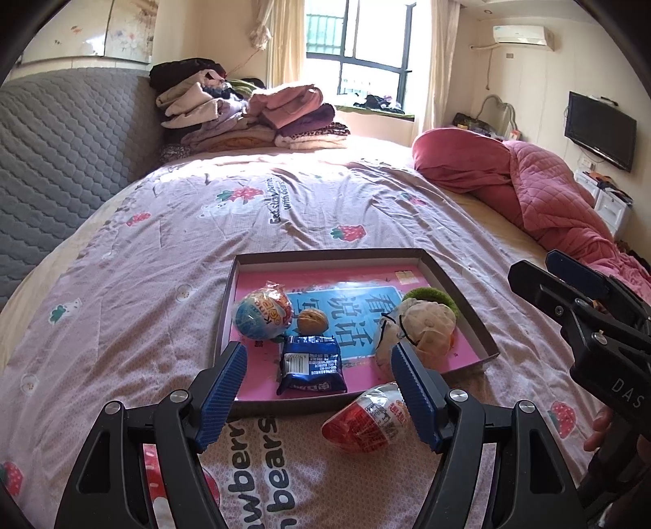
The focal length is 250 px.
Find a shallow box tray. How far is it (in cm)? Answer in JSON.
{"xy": [452, 291], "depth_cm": 32.6}
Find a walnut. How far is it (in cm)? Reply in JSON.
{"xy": [312, 320], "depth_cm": 26.7}
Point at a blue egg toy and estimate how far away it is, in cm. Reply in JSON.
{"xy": [263, 313], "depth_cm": 24.5}
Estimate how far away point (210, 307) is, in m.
0.307
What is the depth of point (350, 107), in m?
2.363
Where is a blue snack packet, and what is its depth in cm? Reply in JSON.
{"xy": [311, 364], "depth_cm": 22.4}
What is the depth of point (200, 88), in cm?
84.5
